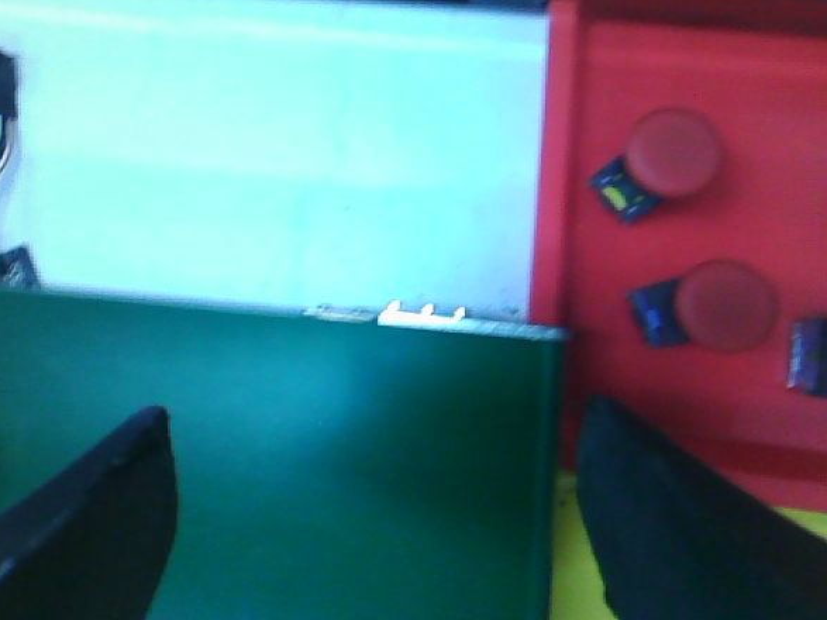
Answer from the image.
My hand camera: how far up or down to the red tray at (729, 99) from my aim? up 1.0 inches
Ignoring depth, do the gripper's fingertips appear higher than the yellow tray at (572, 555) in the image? yes
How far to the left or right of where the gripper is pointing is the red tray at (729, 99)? right 6.9 inches
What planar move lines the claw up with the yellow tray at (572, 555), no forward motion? right 3.7 inches and down 7.2 inches
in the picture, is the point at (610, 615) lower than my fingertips yes
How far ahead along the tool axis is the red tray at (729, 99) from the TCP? 10.4 inches
